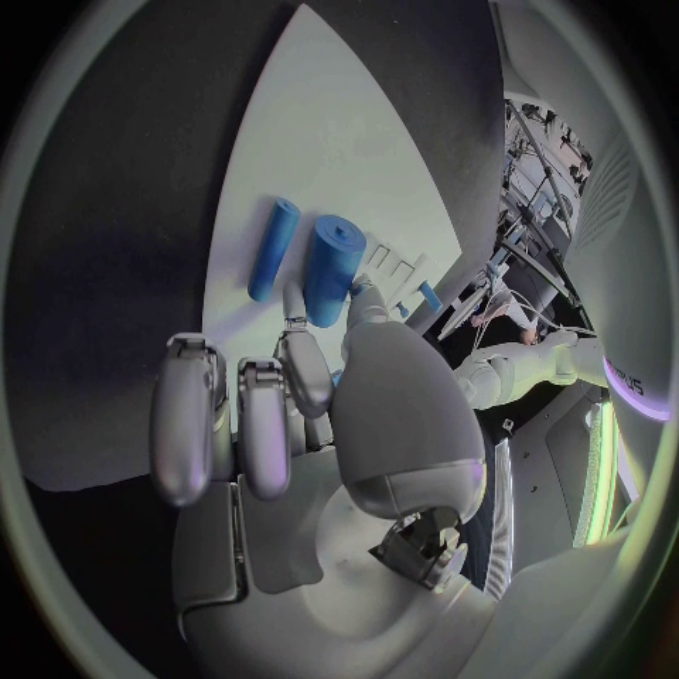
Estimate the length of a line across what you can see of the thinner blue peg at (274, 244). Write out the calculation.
True span: about 4.9 cm
Edges: (255, 300), (289, 203)
Apparent span = sqrt((289 - 255)^2 + (300 - 203)^2) = 103 px
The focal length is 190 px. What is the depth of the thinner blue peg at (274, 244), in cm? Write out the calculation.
Distance from the camera = focal length * true span / apparent span = 190 * 4.9 / 103 = 9.0 cm
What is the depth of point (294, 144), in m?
0.07
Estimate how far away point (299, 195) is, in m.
0.09
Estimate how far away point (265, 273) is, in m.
0.10
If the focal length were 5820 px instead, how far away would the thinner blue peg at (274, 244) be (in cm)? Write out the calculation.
Distance from the camera = focal length * true span / apparent span = 5820 * 4.9 / 103 = 276.9 cm
